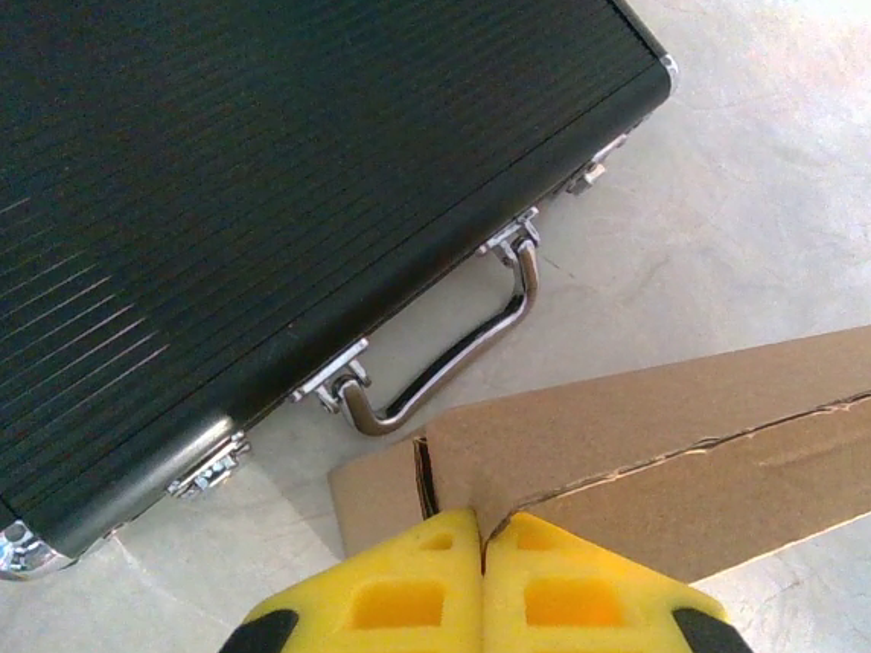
**Question:** Distance, please: fingertips to the black case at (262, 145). (in cm) Roughly is fine. Digits only.
**Answer:** 15

**Question:** Align with the metal handle: left or right?
**Answer:** left

**Question:** The cardboard at (702, 465) sideways from the fingers: how far? (in cm) Roughly is fine.
**Answer:** right 4

